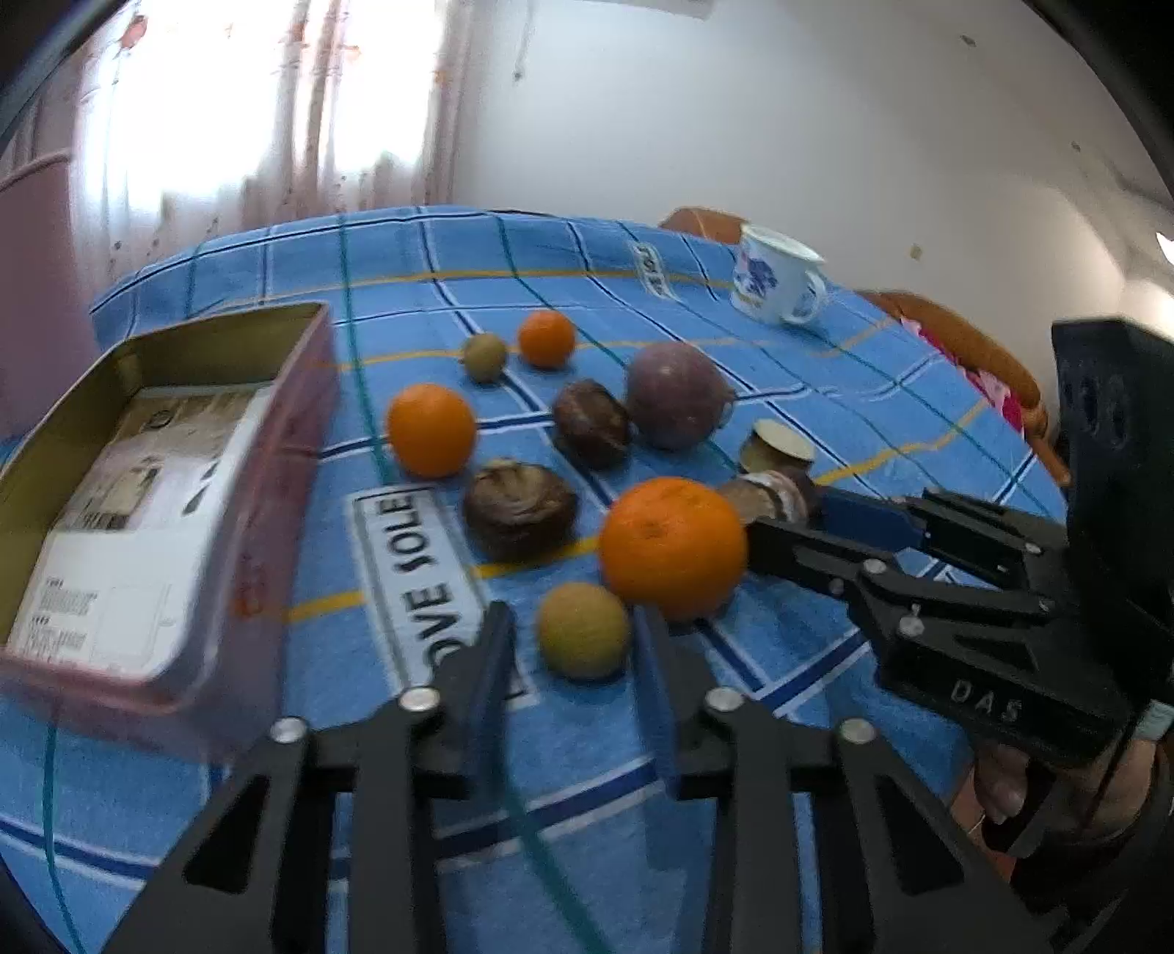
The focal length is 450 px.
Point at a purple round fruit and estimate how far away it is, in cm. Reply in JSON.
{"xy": [679, 395], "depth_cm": 18.1}
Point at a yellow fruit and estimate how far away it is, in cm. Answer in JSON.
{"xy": [585, 634], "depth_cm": 11.0}
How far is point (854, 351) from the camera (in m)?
0.404
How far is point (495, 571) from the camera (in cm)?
14.2
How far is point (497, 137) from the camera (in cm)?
183.2
